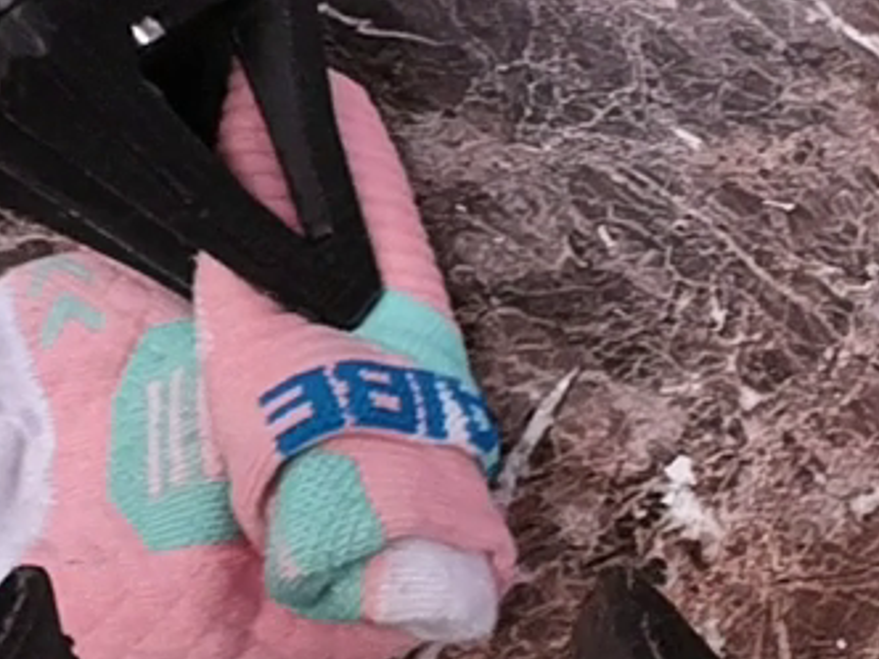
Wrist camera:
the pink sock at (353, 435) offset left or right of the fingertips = Right by 0.004 m.
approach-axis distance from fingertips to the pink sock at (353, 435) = 0.051 m.
